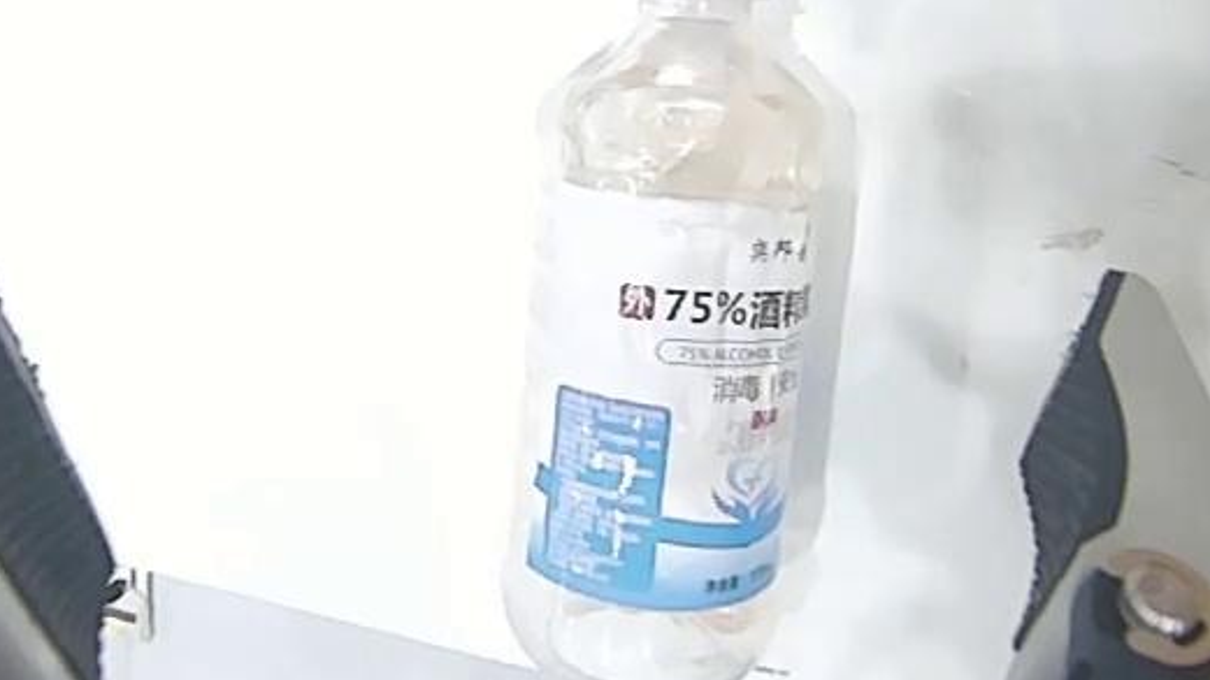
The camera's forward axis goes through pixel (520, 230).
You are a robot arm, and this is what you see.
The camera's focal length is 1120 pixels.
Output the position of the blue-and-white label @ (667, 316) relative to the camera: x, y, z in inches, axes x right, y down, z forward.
(1.0, 0.7, 9.0)
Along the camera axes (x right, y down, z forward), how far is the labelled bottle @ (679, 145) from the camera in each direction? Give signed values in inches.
(1.1, -0.7, 9.0)
